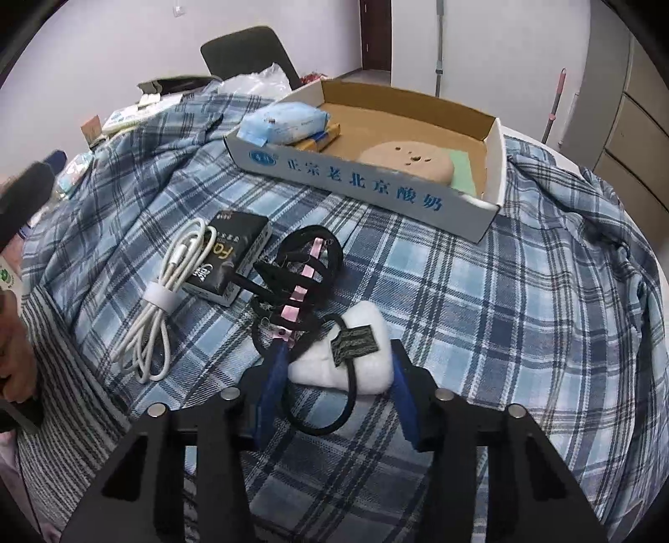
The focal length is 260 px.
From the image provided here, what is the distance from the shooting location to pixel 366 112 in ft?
0.923

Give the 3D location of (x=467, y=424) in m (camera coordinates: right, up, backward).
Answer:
(0.039, -0.043, -0.059)

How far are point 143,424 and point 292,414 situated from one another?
0.076 meters

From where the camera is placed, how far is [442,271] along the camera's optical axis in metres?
0.157

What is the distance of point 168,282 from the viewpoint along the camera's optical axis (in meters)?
0.133

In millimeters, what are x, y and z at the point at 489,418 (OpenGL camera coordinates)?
(50, -45, -62)

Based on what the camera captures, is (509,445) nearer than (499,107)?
Yes

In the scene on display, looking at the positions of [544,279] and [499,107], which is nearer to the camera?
[544,279]

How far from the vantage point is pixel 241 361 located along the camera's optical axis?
0.132 m

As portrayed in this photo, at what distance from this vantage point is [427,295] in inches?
5.84

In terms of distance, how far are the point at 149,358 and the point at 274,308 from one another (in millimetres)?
92

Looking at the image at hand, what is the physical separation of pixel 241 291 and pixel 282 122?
0.470ft

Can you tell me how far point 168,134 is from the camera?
0.836ft

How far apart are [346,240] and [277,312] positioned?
0.072 metres

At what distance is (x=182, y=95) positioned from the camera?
0.365 metres

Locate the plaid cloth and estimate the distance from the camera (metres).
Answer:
[522, 292], 0.142 metres

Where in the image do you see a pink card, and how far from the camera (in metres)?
(297, 294), 0.132 metres

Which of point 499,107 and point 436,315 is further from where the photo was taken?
point 499,107

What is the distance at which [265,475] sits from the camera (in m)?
0.097
